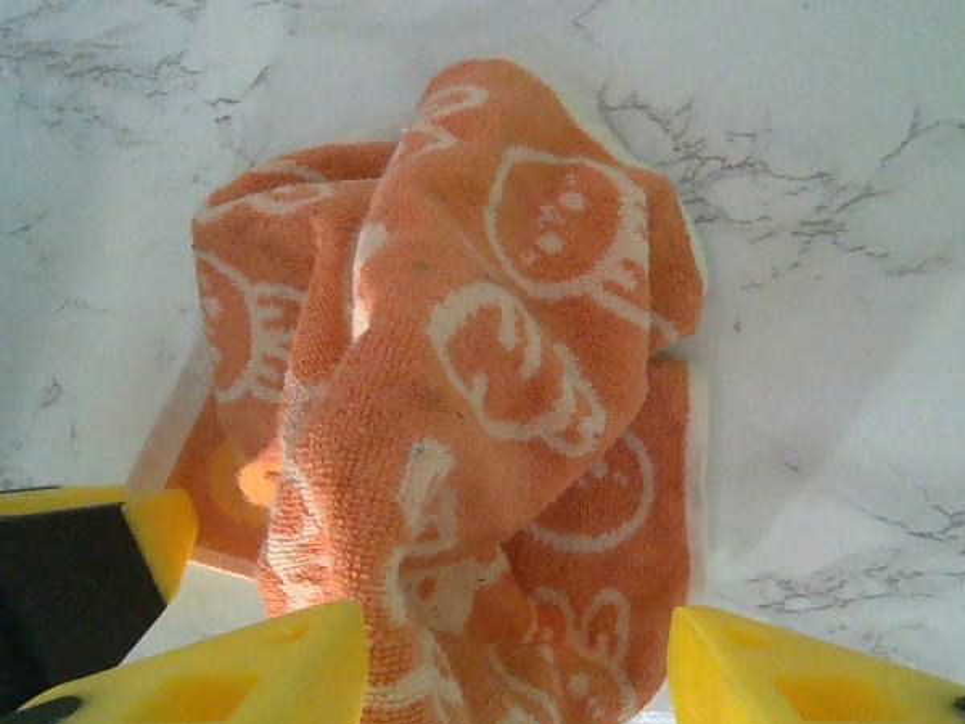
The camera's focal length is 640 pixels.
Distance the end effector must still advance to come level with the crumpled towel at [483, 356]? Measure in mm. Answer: 57 mm
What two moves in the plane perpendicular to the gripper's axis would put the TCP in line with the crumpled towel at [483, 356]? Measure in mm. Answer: 8 mm left; 22 mm up
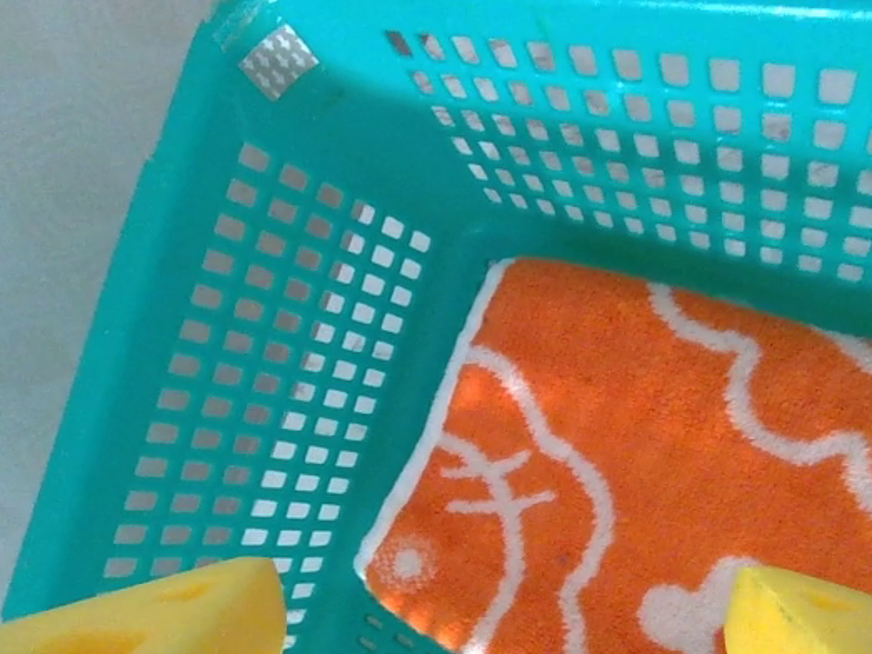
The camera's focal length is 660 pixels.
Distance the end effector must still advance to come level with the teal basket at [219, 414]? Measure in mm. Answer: 101 mm
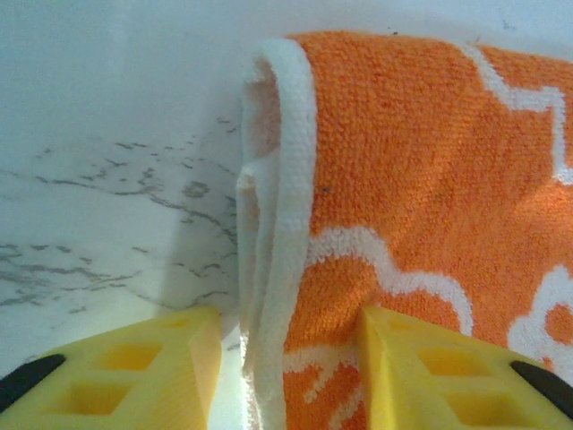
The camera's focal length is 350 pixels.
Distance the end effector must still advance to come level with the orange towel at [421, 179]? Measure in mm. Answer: 11 mm
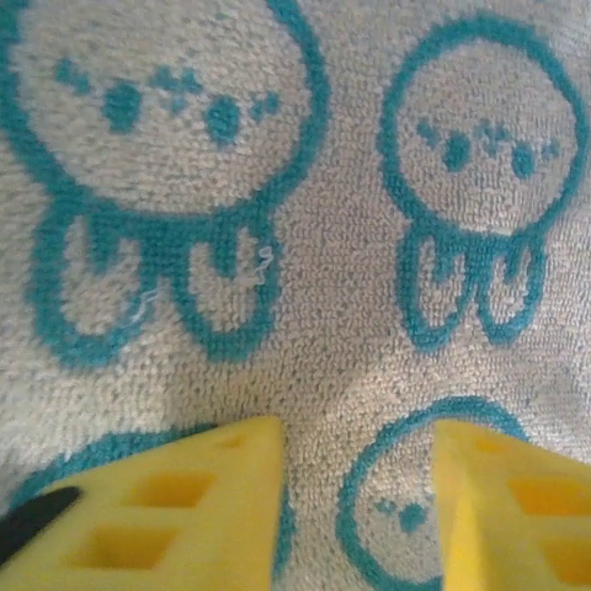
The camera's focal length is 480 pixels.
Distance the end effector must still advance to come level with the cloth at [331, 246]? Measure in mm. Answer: 21 mm
